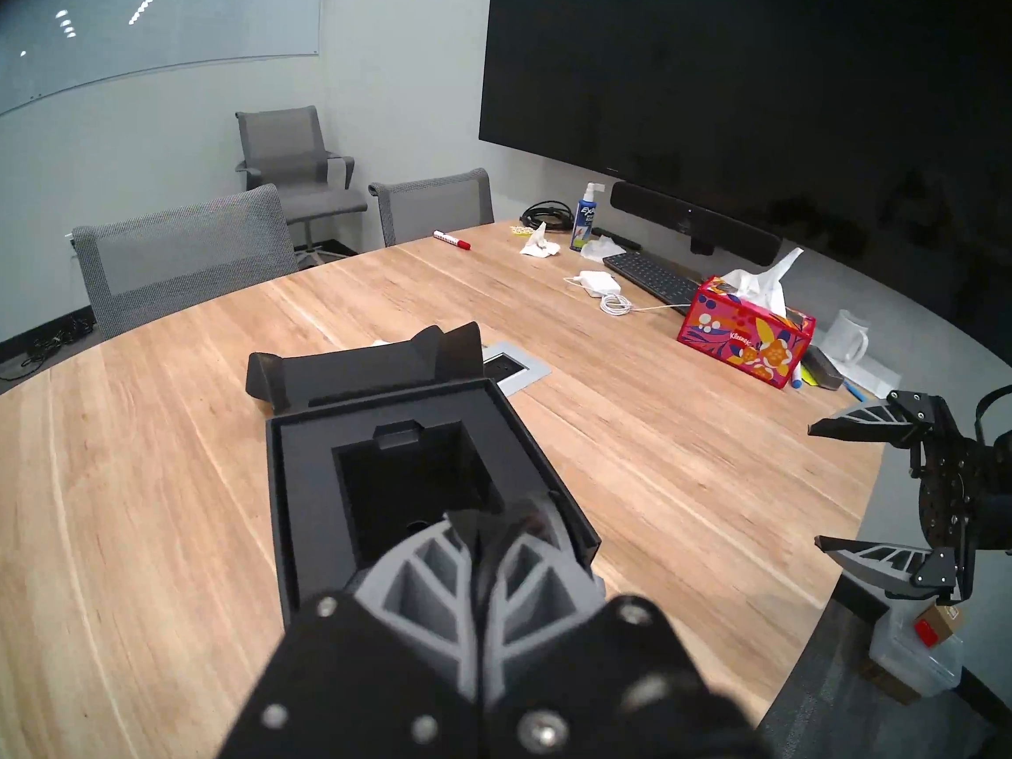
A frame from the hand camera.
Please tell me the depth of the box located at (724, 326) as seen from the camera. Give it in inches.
31 inches
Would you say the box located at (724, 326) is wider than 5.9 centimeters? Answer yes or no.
yes
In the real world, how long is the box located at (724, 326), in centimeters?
22 centimeters
